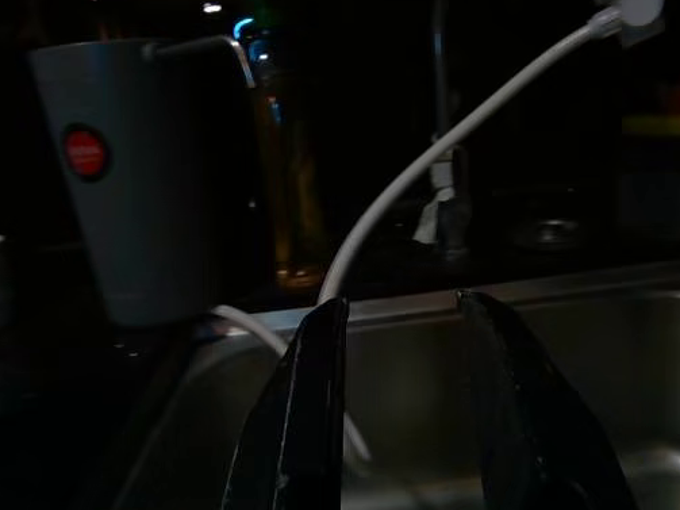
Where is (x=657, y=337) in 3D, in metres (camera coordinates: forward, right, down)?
(0.447, 0.265, 0.069)

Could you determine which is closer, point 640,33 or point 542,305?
point 640,33

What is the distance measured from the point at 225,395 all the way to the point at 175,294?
0.095 metres

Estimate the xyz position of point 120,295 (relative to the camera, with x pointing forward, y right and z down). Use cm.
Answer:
(47.2, -18.5, 3.4)

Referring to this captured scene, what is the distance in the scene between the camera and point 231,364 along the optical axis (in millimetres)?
465

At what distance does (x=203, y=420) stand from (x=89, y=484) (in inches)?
5.25

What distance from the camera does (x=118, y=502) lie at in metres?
0.322

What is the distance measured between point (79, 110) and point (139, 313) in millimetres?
171

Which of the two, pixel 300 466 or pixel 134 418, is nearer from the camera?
pixel 300 466

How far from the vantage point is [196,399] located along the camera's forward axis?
0.436m

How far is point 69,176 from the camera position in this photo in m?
0.447

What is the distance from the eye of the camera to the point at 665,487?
0.441 meters

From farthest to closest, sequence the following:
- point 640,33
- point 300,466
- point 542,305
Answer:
point 542,305 > point 640,33 > point 300,466

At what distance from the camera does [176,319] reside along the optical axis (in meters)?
0.480

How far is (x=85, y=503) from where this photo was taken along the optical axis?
0.986 ft

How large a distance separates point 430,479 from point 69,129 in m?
0.409

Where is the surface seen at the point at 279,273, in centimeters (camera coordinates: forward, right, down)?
(53.8, -5.9, 1.8)

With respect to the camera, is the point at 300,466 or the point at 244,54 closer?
the point at 300,466

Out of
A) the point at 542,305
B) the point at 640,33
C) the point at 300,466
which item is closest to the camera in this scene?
the point at 300,466

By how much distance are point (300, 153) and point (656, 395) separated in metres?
0.381

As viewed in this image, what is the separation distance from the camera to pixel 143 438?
0.370 metres

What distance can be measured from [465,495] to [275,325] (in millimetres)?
216

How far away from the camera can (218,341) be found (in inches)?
18.75
